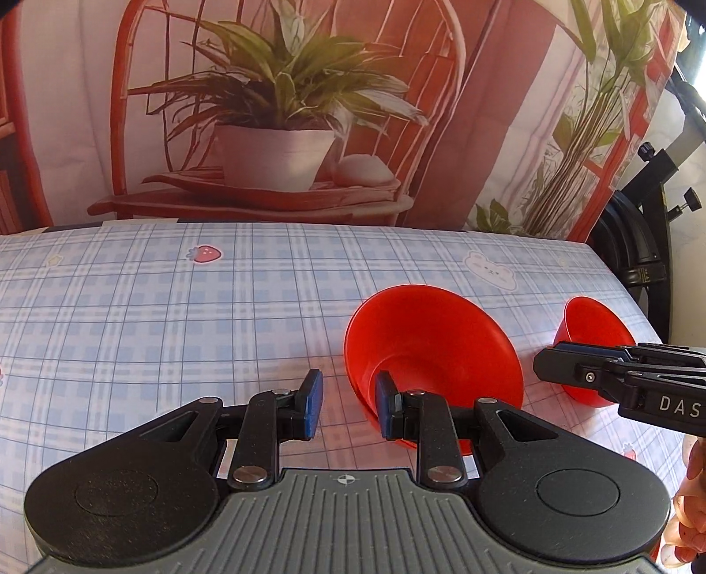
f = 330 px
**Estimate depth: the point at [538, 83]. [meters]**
Roughly 0.34 meters.

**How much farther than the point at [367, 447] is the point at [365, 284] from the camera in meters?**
Roughly 0.10 meters.

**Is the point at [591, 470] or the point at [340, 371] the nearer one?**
The point at [591, 470].

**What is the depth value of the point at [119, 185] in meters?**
Roughly 0.33 meters.

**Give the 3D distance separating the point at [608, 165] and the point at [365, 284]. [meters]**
Roughly 0.62 meters.

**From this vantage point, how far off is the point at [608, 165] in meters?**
Roughly 0.48 meters.

